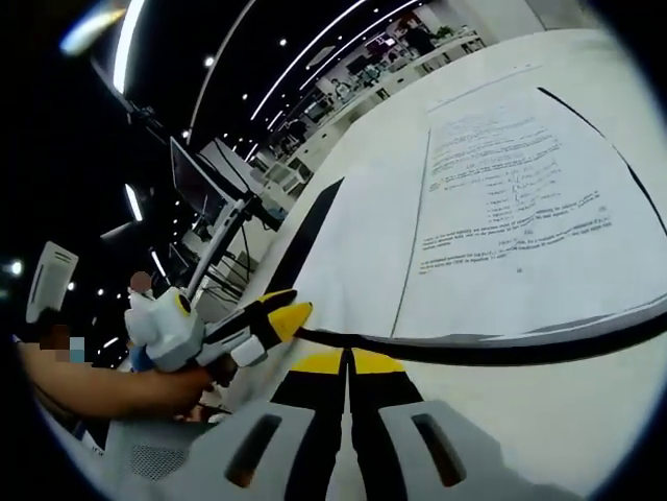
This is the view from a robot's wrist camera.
how far away is the spot at (179,372) from the camera in this shot
A. 30.1 inches
B. 5.9 inches
C. 10.2 inches
D. 17.5 inches
Answer:
B. 5.9 inches
Is the spot at (336,260) less than 4 inches away from where the picture was taken?
A. No
B. Yes
Answer:
A. No
Depth-wise, which is further back, the spot at (183,230) or the spot at (397,138)?
A. the spot at (183,230)
B. the spot at (397,138)
Answer:
A. the spot at (183,230)
is the spot at (522,204) closer than 7 inches to the camera
A. No
B. Yes
Answer:
B. Yes
